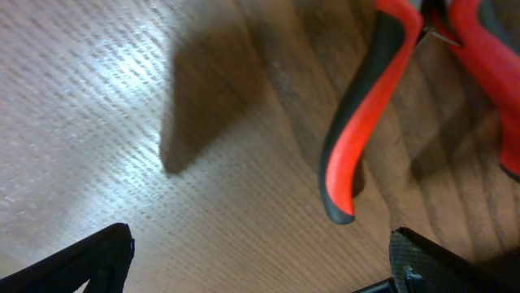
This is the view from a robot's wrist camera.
<question>For alignment with the red-and-black handle near (369, 93), would you move the gripper left or right?</question>
<answer>right</answer>
<question>In the approach direction, what's the distance between the fingertips and the red-and-black handle near (369, 93)? (in cm)</question>
<answer>0.7 cm</answer>
